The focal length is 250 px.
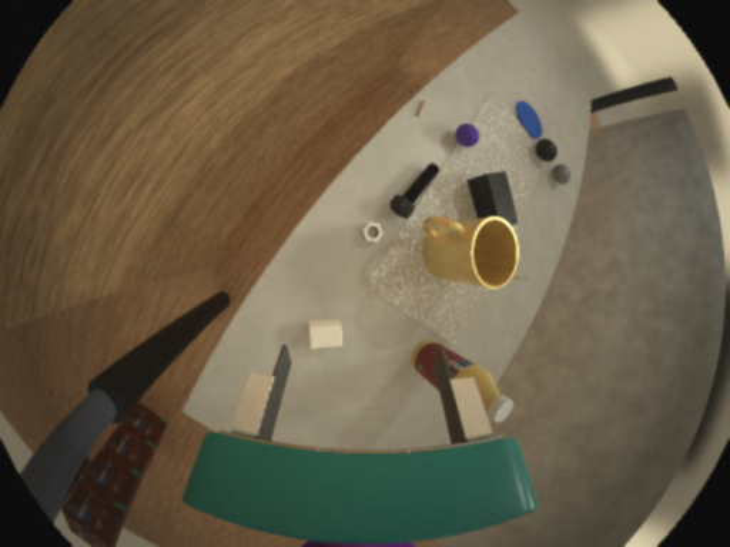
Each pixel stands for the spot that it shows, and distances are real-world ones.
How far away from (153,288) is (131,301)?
0.612 ft

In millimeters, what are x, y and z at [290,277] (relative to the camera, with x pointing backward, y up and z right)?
(-320, -5, -99)

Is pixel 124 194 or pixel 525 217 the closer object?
pixel 124 194

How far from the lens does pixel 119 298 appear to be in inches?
36.06

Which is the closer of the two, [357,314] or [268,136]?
[357,314]

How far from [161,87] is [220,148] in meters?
0.31

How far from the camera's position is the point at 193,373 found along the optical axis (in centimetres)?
109.0

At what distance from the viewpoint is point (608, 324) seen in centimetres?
43.9

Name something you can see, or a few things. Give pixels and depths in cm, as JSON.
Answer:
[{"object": "bottle", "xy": [461, 369], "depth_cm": 28.5}, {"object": "mug", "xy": [458, 251], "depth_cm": 28.7}, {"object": "box", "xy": [492, 197], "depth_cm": 34.6}, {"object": "nut", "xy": [377, 232], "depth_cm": 34.4}, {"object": "block", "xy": [325, 334], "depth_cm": 31.3}, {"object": "bolt", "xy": [414, 191], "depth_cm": 33.6}]

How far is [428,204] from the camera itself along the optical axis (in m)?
0.37

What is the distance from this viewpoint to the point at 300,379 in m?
0.34

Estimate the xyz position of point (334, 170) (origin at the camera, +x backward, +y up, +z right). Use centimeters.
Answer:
(-123.3, 54.7, -16.2)

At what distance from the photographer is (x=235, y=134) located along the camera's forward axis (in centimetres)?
50.0

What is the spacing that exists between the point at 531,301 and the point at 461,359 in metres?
0.30

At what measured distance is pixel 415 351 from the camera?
1.246 feet

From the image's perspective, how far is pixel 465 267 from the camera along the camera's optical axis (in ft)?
0.92

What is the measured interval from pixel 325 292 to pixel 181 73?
1.304ft
